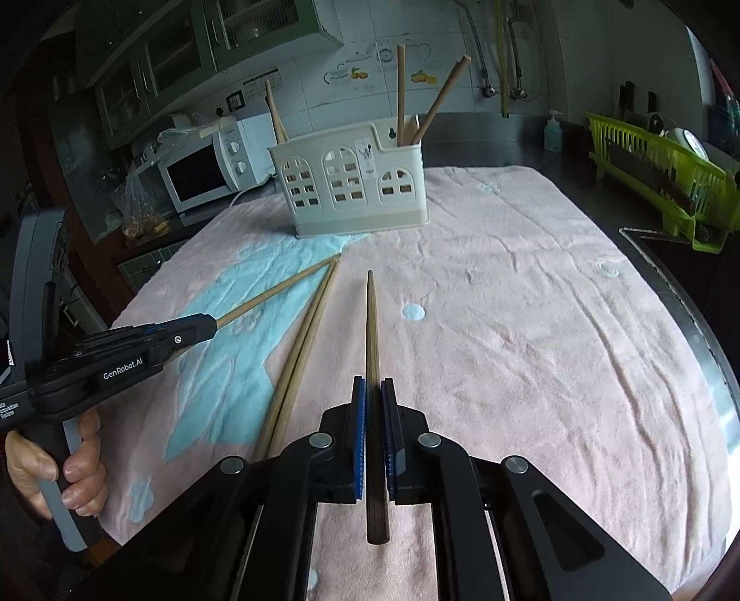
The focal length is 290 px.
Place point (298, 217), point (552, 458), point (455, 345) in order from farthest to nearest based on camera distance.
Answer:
point (298, 217) > point (455, 345) > point (552, 458)

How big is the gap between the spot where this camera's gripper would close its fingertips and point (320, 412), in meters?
0.075

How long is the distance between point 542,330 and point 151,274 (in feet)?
4.229

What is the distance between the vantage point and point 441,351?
0.680 feet

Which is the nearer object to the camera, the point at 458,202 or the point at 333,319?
the point at 333,319

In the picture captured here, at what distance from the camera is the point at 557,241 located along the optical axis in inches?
11.06

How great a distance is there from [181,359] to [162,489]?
5.75 inches

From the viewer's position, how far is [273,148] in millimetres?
309

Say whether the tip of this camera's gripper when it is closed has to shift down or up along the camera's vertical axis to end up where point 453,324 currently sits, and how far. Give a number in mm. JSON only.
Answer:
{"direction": "up", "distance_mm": 28}

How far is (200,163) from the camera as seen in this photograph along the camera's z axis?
0.775m

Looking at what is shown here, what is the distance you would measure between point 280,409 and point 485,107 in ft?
3.947

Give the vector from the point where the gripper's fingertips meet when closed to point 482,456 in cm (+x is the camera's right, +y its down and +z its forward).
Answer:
(6.5, 4.7, 1.3)

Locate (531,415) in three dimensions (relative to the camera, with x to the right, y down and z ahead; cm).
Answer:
(10.3, 6.4, 15.2)

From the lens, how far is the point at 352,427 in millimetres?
87

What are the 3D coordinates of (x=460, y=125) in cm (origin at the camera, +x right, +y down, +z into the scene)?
(35.6, -73.4, 88.8)

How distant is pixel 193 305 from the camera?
1.076 feet

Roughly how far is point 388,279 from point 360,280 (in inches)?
1.15

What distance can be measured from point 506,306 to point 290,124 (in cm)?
118.1

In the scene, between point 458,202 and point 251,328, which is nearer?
point 251,328

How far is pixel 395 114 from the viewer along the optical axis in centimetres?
91.6

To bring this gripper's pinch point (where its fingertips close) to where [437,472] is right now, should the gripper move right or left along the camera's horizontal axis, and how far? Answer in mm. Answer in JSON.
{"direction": "right", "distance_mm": 17}

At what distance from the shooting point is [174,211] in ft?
3.265

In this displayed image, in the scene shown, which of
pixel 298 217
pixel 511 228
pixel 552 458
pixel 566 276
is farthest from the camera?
pixel 298 217

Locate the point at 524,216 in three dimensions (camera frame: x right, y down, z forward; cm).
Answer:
(21.6, -13.7, 33.7)

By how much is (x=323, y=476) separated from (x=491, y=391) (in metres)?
0.141

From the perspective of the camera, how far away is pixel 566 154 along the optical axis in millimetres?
698

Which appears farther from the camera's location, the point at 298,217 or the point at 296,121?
the point at 296,121
